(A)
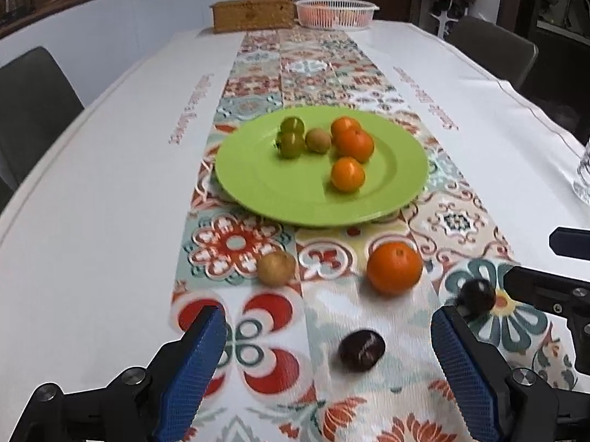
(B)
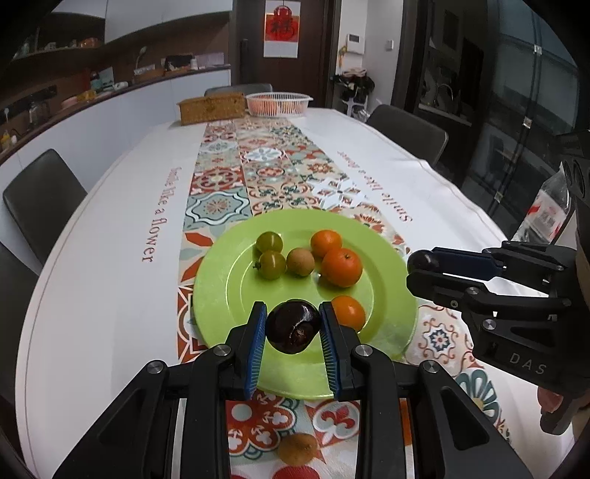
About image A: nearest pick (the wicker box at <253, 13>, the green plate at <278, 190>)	The green plate.
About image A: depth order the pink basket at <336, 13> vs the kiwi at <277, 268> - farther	The pink basket.
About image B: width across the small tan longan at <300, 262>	2.8 cm.
